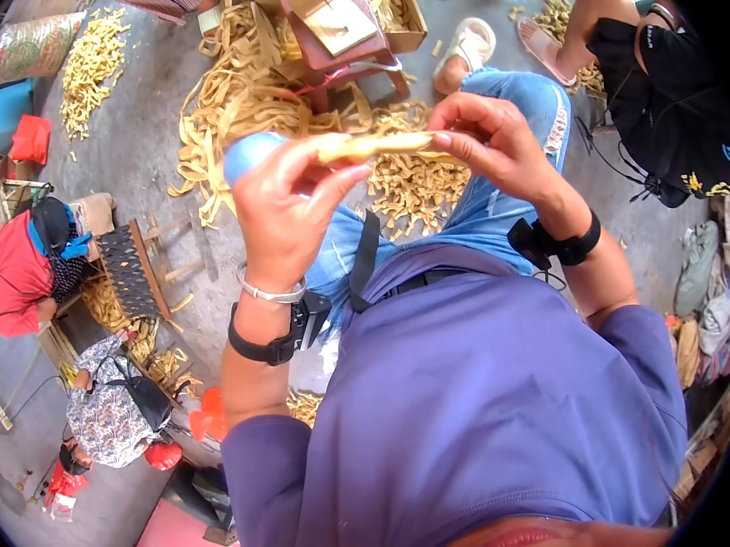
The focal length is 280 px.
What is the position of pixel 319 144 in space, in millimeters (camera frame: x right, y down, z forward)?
(-28, -84, 167)

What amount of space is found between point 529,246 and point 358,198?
0.589 metres

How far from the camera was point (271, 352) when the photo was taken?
0.246 meters

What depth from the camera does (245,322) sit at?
0.220 meters

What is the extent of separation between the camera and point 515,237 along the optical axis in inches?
10.81

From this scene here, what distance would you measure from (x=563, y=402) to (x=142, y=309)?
103.6 cm

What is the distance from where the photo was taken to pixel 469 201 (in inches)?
16.42

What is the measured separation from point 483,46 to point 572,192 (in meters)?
0.607

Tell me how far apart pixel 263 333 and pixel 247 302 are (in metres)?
0.033

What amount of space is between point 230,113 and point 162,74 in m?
0.497

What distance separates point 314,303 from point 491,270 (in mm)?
235

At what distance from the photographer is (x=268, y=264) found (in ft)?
0.611

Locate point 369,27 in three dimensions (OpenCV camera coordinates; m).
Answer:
(0.016, -0.331, 0.268)

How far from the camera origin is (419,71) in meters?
0.655

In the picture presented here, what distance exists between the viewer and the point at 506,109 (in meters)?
0.161

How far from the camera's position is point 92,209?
680mm

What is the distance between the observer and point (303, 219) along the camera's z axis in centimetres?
17.9

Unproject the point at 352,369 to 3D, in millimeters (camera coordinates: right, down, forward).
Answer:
(-9, 75, 208)
